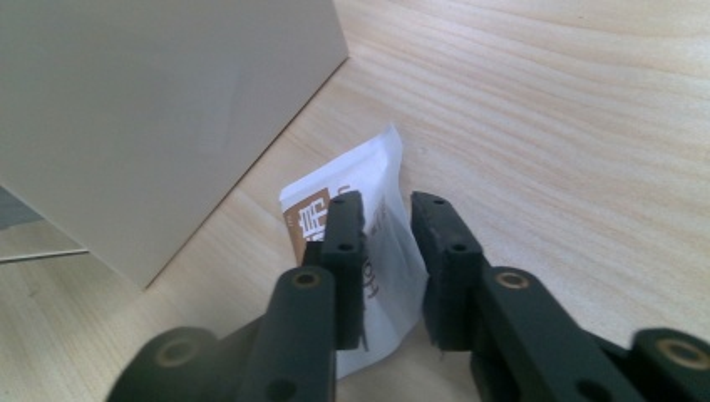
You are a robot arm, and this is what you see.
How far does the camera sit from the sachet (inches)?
4.5
